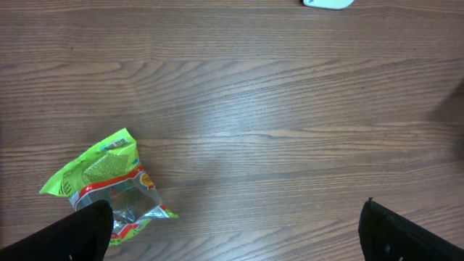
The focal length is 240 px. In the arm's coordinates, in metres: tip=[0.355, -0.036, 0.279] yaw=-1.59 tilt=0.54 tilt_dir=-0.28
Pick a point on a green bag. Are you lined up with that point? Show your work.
Green bag: at (101, 174)
Going straight down, the gripper lands at: (204, 163)
Error right in the image ~ -0.136 m
Error up in the image ~ -0.011 m
Image right, in the arm's axes = (cos(yaw), sin(yaw)) = (cos(-1.59), sin(-1.59)) = (-0.019, -1.000)
Image up, in the arm's axes = (-sin(yaw), cos(yaw)) = (1.000, -0.019)
Move = error right * image right + error up * image up = -0.136 * (-0.019, -1.000) + (-0.011) * (1.000, -0.019) = (-0.008, 0.136) m
New position = tip + move = (0.355, -0.036) + (-0.008, 0.136) = (0.347, 0.100) m
Length of the move = sqrt((-0.008)**2 + 0.136**2) = 0.136 m
Lined up (within 0.02 m)? 0.136 >= 0.02, so no
